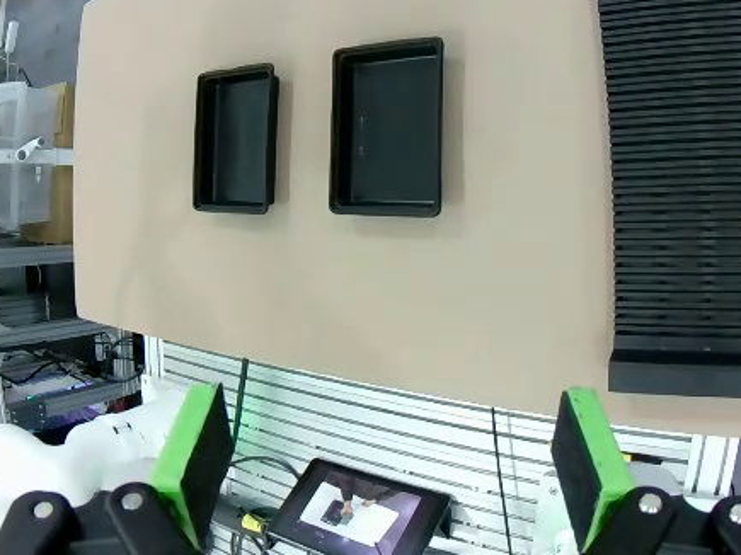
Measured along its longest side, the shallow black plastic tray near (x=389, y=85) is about 189 millimetres.
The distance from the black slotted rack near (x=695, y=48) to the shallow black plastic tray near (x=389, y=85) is 336 millimetres.
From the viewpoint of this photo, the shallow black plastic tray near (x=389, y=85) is 677 millimetres away.
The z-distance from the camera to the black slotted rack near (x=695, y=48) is 487 millimetres.
